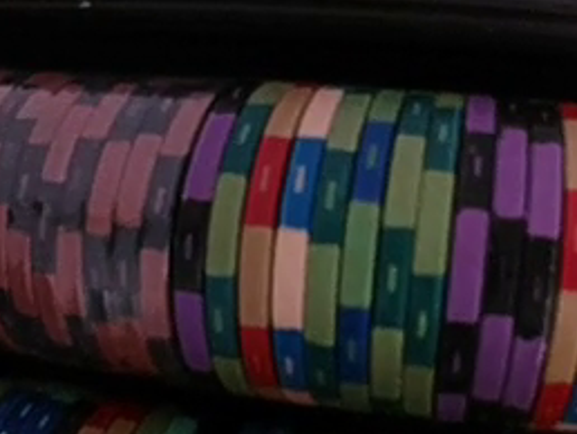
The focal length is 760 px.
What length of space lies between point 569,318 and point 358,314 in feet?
0.068

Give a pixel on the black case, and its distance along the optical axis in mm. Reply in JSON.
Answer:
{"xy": [341, 14], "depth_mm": 87}

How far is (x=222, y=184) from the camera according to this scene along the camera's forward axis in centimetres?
7.8

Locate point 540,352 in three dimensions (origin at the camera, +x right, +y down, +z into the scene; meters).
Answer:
(0.025, 0.014, 0.072)

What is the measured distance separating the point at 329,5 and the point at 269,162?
22mm

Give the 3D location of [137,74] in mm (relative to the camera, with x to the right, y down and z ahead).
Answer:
(-20, -18, 96)

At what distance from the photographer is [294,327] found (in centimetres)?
7.7

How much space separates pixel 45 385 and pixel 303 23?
0.058 meters

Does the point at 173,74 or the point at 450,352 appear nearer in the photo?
the point at 450,352

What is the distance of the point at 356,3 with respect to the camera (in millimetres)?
87

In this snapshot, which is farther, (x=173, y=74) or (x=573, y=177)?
(x=173, y=74)

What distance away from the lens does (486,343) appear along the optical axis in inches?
2.87

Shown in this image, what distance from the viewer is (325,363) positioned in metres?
0.079

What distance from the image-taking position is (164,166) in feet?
0.264

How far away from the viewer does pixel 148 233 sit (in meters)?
0.079

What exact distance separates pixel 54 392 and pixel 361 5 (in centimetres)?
6.3

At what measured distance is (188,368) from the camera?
8.6 cm
